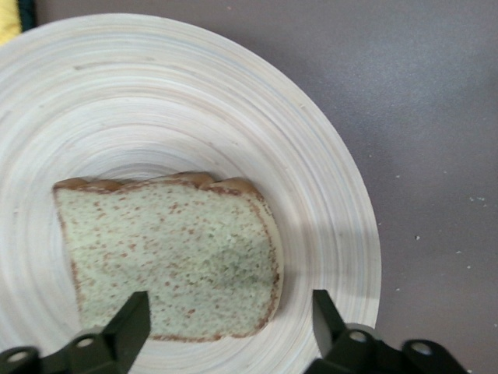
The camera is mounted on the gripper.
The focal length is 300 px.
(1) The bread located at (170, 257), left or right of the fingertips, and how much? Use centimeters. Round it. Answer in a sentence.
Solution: The lateral offset of the bread located at (170, 257) from the gripper fingertips is 4 cm left.
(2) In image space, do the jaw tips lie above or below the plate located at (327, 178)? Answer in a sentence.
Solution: The jaw tips appear below the plate located at (327, 178) in the image.
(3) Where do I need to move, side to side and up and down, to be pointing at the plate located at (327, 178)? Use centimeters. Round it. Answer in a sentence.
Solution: Along its own axes, the gripper should go toward the plate located at (327, 178) by 5 cm right and 6 cm up.
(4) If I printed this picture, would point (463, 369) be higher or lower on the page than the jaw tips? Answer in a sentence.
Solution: Point (463, 369) is lower in the picture.
